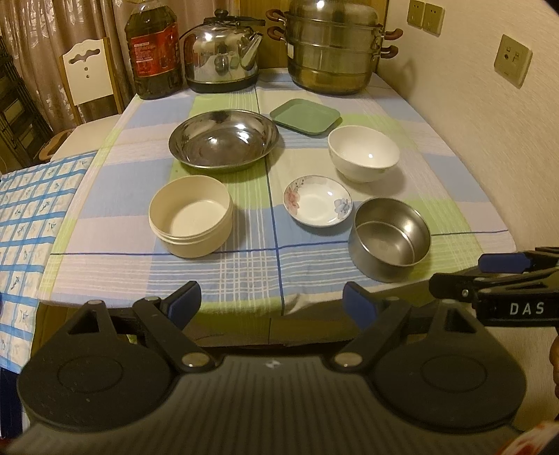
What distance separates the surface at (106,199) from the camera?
41.1 cm
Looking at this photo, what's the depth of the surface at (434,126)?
58.9 cm
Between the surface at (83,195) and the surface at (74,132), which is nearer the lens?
the surface at (83,195)
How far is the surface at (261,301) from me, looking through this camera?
30.9 cm
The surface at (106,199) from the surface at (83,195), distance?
7.3 cm
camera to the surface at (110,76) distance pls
114.0 cm
